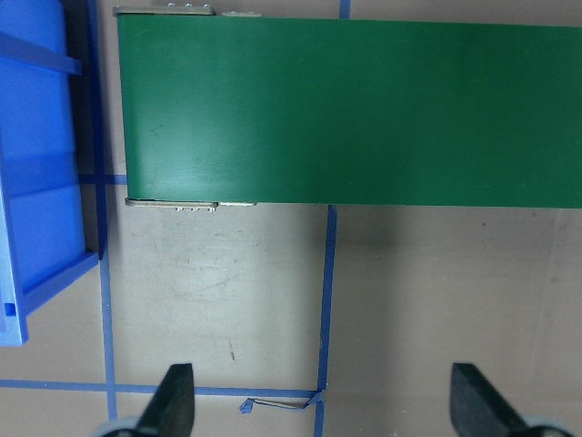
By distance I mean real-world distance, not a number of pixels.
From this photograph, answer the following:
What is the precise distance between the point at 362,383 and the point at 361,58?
0.348 metres

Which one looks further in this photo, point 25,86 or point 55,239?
point 55,239

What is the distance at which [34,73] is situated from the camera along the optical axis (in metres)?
0.344

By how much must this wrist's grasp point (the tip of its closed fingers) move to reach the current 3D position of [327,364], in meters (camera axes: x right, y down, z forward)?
(0.026, 0.106, 0.316)

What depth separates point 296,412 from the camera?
48.9cm

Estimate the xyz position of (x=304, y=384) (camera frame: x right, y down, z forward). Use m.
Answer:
(0.012, 0.188, 0.482)

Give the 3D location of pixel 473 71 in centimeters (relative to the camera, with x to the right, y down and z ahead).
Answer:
(14.9, -12.3, 34.9)

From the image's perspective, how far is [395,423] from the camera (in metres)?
0.493

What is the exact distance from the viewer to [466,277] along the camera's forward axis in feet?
1.499

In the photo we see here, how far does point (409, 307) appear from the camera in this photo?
0.463 metres

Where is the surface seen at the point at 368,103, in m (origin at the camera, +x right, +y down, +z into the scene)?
(0.063, -0.098, 0.352)

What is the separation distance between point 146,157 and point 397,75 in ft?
0.726

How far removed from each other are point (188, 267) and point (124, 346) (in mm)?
120

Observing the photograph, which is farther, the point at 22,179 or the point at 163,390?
the point at 22,179

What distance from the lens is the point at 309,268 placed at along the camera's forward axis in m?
0.453

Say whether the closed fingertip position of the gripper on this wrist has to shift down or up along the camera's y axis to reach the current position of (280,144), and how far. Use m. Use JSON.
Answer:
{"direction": "up", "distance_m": 0.122}

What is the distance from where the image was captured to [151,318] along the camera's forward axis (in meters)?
0.463

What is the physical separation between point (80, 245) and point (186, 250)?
0.350 feet

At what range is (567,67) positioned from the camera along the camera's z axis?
1.149ft

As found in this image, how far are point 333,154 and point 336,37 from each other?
0.306ft

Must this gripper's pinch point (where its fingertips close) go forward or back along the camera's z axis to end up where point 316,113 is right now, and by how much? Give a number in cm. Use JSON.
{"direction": "forward", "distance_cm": 19.3}

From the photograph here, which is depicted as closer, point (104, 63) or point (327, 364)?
point (104, 63)

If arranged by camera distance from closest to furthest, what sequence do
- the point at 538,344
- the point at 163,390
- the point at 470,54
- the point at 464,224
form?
the point at 163,390, the point at 470,54, the point at 464,224, the point at 538,344

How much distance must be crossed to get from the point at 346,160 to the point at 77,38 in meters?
0.283

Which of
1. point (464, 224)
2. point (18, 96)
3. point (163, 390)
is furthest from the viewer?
point (464, 224)

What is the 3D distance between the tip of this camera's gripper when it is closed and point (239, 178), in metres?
0.230

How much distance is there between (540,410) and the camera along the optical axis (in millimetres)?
492
